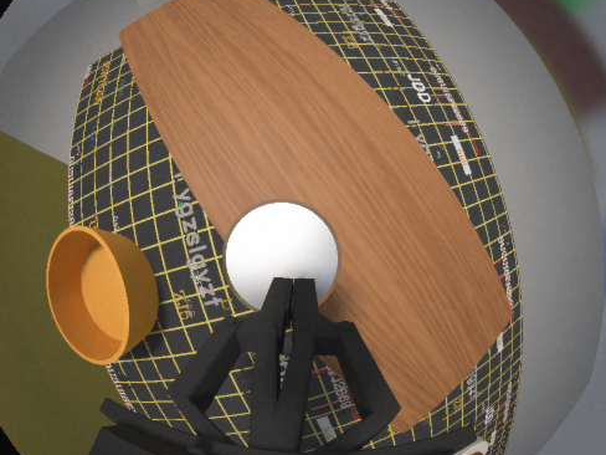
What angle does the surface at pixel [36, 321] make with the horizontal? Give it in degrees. 90
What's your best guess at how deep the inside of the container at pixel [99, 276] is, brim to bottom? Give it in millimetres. 47
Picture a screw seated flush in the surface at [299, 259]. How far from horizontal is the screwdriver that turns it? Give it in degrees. 90
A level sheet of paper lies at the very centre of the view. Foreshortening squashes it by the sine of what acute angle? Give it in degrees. 83
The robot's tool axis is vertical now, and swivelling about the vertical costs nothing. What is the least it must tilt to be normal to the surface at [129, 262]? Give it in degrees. 87
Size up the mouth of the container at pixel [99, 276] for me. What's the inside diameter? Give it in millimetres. 107
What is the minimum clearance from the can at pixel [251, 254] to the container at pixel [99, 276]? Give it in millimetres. 74
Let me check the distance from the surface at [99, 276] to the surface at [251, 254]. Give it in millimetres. 172
